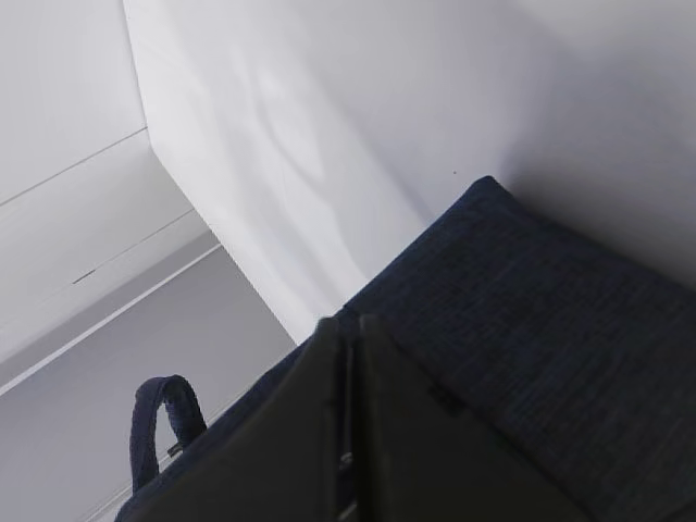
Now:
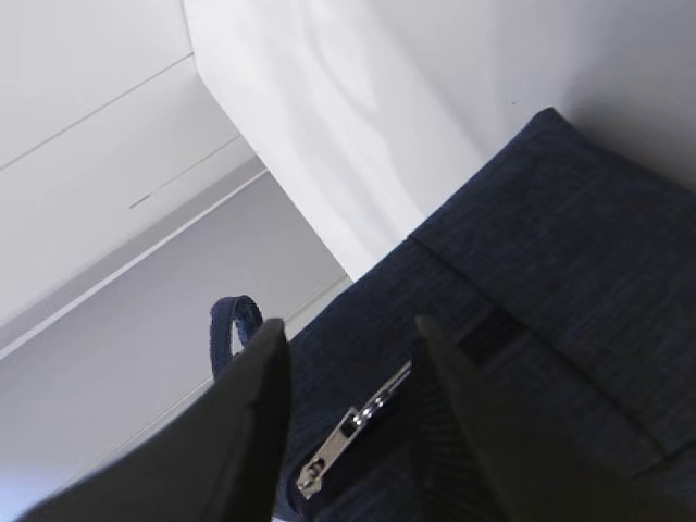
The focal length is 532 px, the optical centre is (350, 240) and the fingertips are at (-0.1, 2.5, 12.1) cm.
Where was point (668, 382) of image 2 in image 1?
[616, 462]
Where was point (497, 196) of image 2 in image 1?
[436, 263]
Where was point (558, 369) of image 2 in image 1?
[499, 449]
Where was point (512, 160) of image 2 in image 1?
[451, 227]
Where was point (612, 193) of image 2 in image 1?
[550, 259]
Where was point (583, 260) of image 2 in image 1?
[523, 329]
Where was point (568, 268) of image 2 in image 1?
[508, 338]
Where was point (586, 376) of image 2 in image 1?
[531, 458]
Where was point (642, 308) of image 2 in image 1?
[584, 380]
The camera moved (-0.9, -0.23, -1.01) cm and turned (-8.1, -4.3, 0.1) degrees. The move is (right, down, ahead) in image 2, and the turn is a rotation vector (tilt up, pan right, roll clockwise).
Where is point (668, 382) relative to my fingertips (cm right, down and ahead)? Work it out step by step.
Same point in image 1: (616, 462)
Lens distortion: small, but the parallax is too slight for a reliable depth
Depth by eye ≈ 14.0 cm
Right of the camera = (x − centre x) × depth ÷ focal length = (668 − 350) × 14.0 ÷ 532 = 8.4 cm
Down from the camera = (y − centre y) × depth ÷ focal length = (382 − 240) × 14.0 ÷ 532 = 3.7 cm
From the fingertips = (right, down, depth) − fingertips = (8.4, 3.7, 14.0) − (-0.1, 2.5, 12.1) = (8.5, 1.2, 1.9) cm
Would the fingertips close on that exact spot? no
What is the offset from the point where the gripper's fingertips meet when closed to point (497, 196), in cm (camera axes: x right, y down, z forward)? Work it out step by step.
Same point in image 1: (436, 263)
Lens distortion: small
With the camera's turn undone = (436, 263) rotated by (8.1, 4.3, -0.1) degrees = (478, 187)
Shift in x = 478 − 497 = -19 px
Pixels from centre = 478 − 350 = 128 px
Depth = (focal length × move right − pixels from centre × move ahead) ÷ shift = (532 × (-0.9) − 128 × (-1.01)) ÷ (-19) = (-478.8 − (-129.28)) ÷ (-19) = -349.52 ÷ (-19) = 18.4 cm
Right of the camera = (x − centre x) × depth ÷ focal length = (497 − 350) × 18.4 ÷ 532 = 5.1 cm
Down from the camera = (y − centre y) × depth ÷ focal length = (196 − 240) × 18.4 ÷ 532 = -1.5 cm
From the fingertips = (right, down, depth) − fingertips = (5.1, -1.5, 18.4) − (-0.1, 2.5, 12.1) = (5.2, -4.0, 6.3) cm
Would the fingertips close on that exact spot? no
